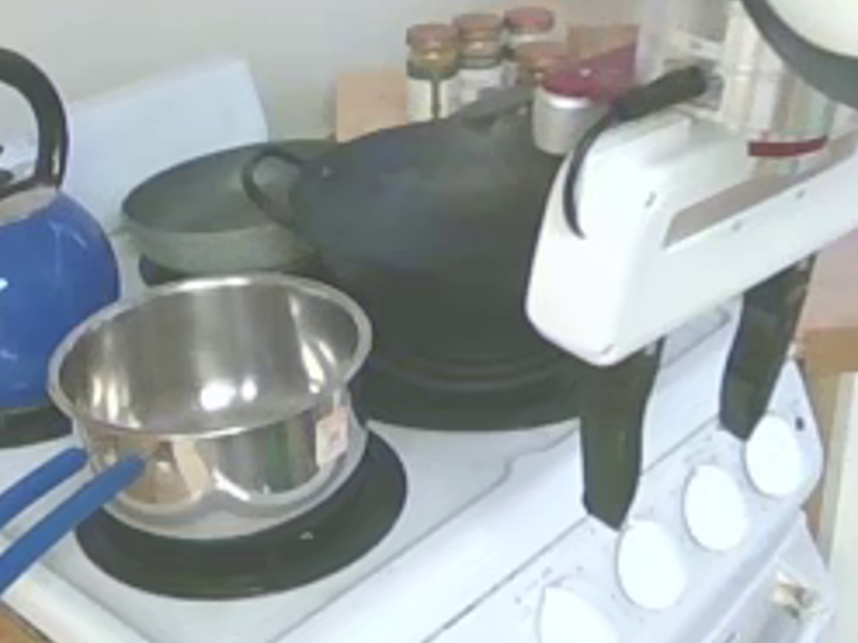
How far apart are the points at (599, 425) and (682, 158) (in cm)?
13.2
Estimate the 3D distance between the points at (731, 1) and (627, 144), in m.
0.060
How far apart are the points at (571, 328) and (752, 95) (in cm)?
10.2
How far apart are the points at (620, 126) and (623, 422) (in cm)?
13.4
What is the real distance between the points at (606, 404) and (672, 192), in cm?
10.8
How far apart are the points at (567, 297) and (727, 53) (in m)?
0.100
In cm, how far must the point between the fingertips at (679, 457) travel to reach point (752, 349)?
5.7
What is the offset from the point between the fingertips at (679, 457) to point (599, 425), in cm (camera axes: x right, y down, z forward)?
-4.4, -2.1, -4.1
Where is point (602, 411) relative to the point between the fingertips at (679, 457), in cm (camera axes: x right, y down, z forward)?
-4.4, -2.7, -4.6
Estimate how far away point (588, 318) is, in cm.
47.1
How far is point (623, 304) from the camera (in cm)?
47.3
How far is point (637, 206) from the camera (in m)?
0.457
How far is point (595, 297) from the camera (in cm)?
46.7
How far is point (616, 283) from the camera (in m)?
0.466
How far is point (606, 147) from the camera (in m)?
0.458
